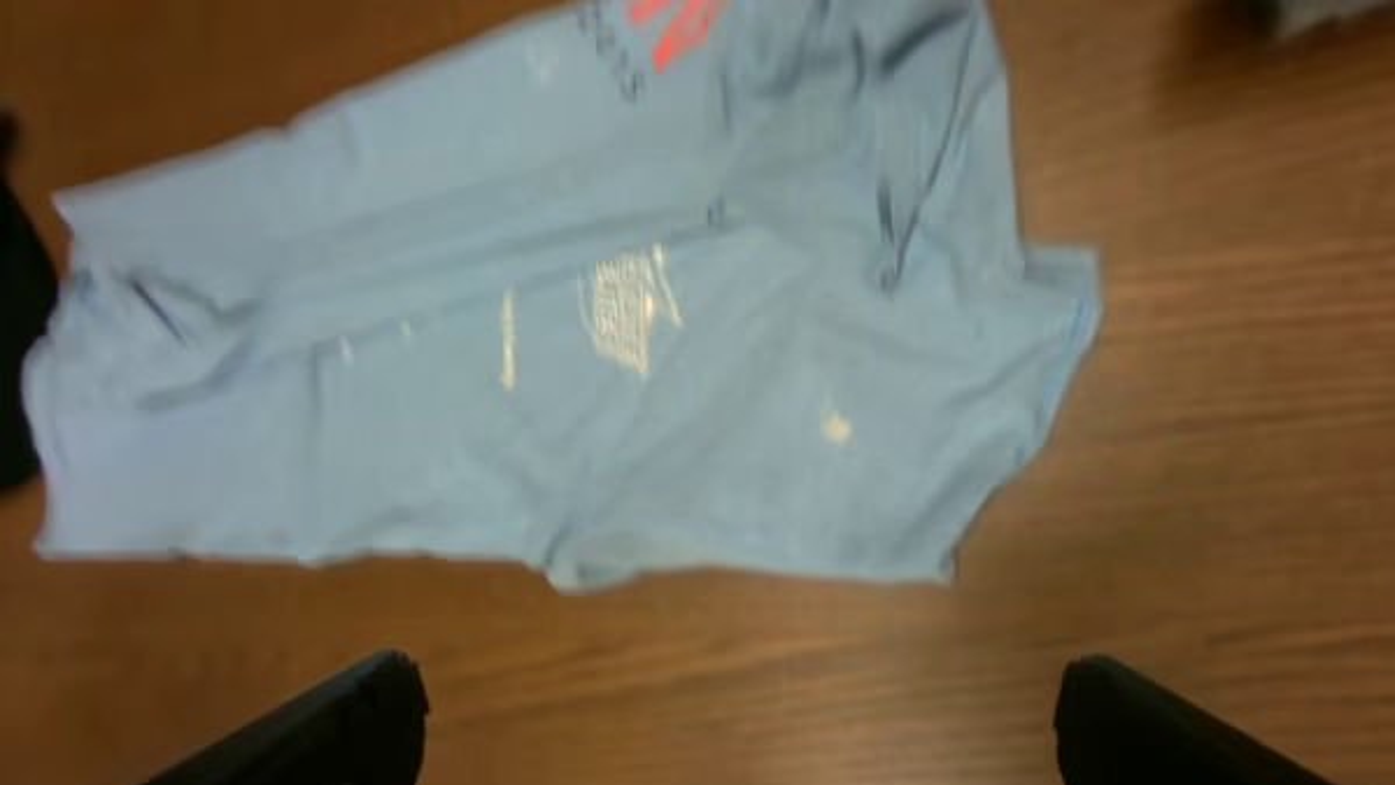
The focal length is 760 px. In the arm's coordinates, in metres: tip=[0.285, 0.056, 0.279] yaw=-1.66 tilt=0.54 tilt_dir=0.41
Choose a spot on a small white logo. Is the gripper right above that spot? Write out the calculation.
Small white logo: at (629, 299)
Where the gripper would land: (904, 512)
Offset right in the image ≈ -0.150 m
Offset up in the image ≈ 0.114 m
Image right, in the arm's axes = (cos(yaw), sin(yaw)) = (cos(-1.66), sin(-1.66)) = (-0.089, -0.996)
Image up, in the arm's axes = (-sin(yaw), cos(yaw)) = (0.996, -0.089)
Move = offset right × image right + offset up × image up = -0.150 × (-0.089, -0.996) + 0.114 × (0.996, -0.089) = (0.127, 0.139) m
Goal = tip + move = (0.285, 0.056) + (0.127, 0.139) = (0.412, 0.195) m
Distance to move = √(0.127² + 0.139²) = 0.188 m
Lined up (within 0.02 m)? 0.188 ≥ 0.02, so no
